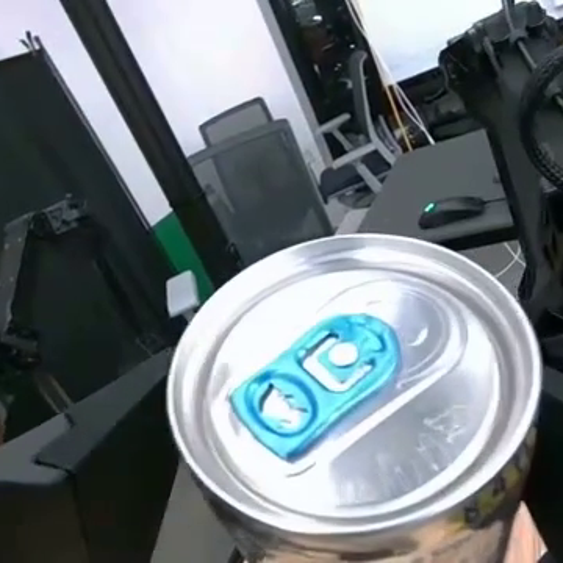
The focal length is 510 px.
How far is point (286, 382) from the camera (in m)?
0.082
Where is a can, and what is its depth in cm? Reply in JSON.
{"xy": [355, 388], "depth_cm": 8.0}
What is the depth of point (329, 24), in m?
2.765
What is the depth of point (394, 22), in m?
2.708
